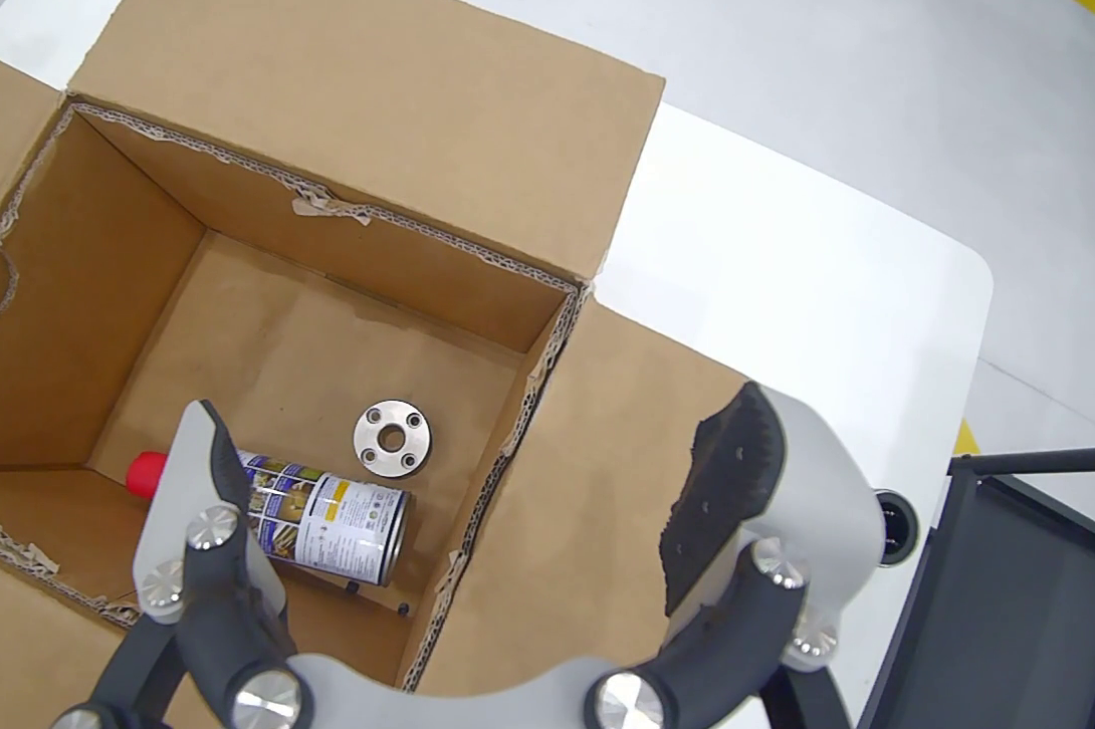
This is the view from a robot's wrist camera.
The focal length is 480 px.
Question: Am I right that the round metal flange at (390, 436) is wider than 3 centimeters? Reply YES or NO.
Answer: YES.

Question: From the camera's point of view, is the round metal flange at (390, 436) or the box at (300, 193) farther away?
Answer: The round metal flange.

